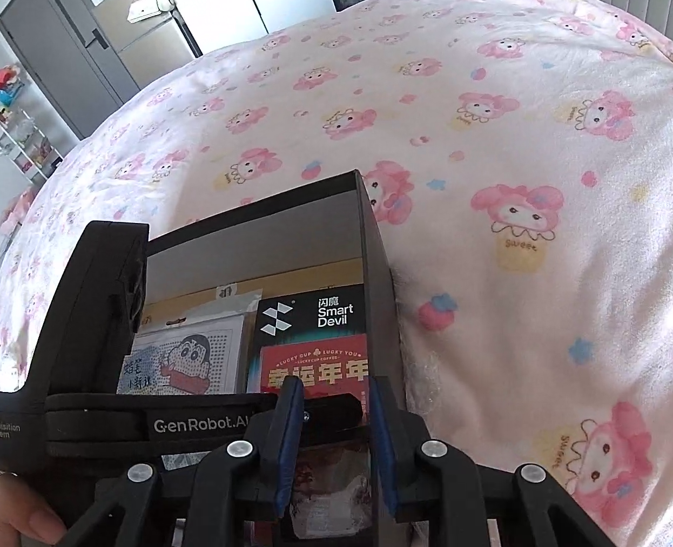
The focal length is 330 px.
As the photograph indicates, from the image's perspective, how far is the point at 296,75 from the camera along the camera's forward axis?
0.61m

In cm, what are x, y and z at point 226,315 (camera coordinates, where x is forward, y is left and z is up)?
(27.7, 9.6, -3.5)

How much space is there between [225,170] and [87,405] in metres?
0.44

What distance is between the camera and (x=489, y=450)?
0.18 metres

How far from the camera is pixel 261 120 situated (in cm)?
52.3

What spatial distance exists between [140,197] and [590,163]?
2.083 ft

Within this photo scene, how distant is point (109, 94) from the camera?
74.51 inches

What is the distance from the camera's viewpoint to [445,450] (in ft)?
0.24

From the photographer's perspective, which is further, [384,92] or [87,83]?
[87,83]

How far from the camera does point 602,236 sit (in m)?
0.21

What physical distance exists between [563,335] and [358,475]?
171 mm

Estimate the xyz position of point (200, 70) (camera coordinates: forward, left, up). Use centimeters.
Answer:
(81.2, 40.3, 62.1)

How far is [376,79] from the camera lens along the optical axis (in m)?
0.50

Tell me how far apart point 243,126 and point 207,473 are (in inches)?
22.45

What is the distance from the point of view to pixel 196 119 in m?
0.60

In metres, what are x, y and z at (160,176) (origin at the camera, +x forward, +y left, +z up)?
(0.516, 0.309, 0.177)

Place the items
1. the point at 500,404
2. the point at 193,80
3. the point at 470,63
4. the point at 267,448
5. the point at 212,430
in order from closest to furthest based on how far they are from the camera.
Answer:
the point at 267,448, the point at 212,430, the point at 500,404, the point at 470,63, the point at 193,80

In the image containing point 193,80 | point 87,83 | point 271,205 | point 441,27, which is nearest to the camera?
point 271,205

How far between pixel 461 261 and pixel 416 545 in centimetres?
21.2

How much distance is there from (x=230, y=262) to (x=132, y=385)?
156mm

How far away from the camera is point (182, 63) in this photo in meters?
1.56

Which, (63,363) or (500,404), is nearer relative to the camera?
(63,363)

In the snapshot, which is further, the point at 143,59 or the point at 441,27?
the point at 143,59
